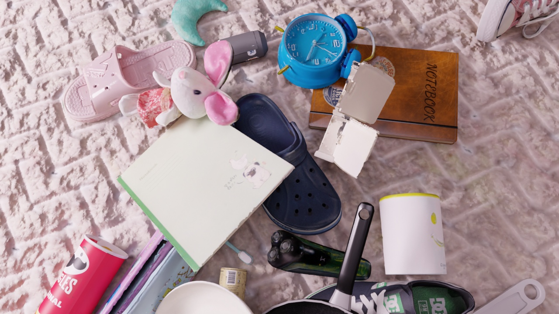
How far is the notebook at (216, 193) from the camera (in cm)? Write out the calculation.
Edges: (183, 259), (284, 159)
True size ≈ 20.7 cm
Apparent size = √((284 − 183)² + (259 − 159)²) = 142 px
Focal length ≈ 400 px
Distance from the camera = focal length × true size / apparent size = 400 × 20.7 / 142 = 58.3 cm
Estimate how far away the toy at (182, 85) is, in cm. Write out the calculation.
Edges: (118, 106), (237, 106)
True size ≈ 18.6 cm
Apparent size = 237 − 118 = 119 px
Distance from the camera = focal length × true size / apparent size = 400 × 18.6 / 119 = 62.5 cm
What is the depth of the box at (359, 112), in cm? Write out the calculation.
Edges: (378, 68), (337, 166)
True size ≈ 14.1 cm
Apparent size = √((378 − 337)² + (166 − 68)²) = 106 px
Distance from the camera = focal length × true size / apparent size = 400 × 14.1 / 106 = 53.2 cm
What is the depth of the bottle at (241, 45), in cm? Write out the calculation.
Edges: (221, 40), (267, 49)
True size ≈ 8.1 cm
Apparent size = √((267 − 221)² + (49 − 40)²) = 47 px
Distance from the camera = focal length × true size / apparent size = 400 × 8.1 / 47 = 68.9 cm
